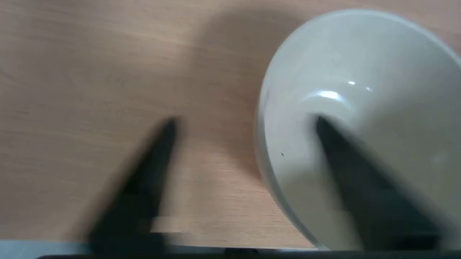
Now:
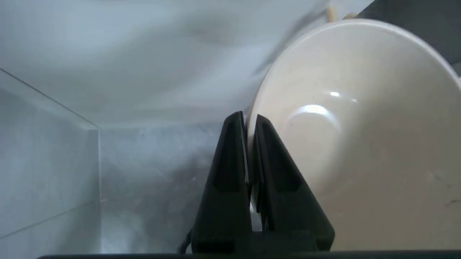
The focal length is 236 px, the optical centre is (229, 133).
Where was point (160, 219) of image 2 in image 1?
out of view
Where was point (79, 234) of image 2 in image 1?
out of view
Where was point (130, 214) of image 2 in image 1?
out of view
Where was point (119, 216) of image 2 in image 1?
out of view
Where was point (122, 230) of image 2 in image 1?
out of view
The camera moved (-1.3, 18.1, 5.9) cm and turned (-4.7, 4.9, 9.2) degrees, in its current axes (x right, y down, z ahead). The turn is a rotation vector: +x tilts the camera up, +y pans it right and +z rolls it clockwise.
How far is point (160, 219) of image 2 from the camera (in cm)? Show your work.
In image 1: out of view, so can't triangulate
Depth: about 79.0 cm
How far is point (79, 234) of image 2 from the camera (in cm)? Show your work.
In image 1: out of view, so can't triangulate
Depth: about 58.0 cm
